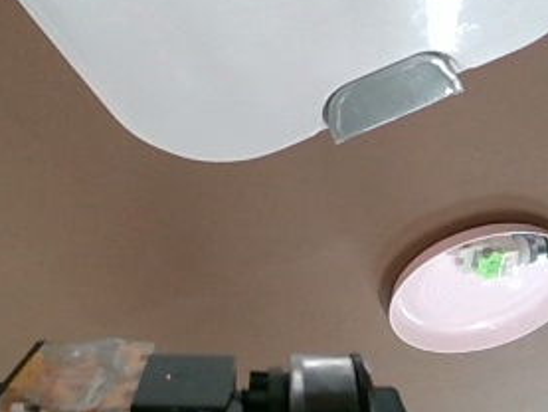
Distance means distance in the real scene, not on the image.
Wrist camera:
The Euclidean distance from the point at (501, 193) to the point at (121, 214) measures 32cm.
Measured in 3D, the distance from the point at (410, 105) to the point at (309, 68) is 5cm.
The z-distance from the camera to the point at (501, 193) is 65cm.
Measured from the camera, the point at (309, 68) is 34cm away.
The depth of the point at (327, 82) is 34cm.
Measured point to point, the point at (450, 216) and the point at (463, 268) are 6cm apart.
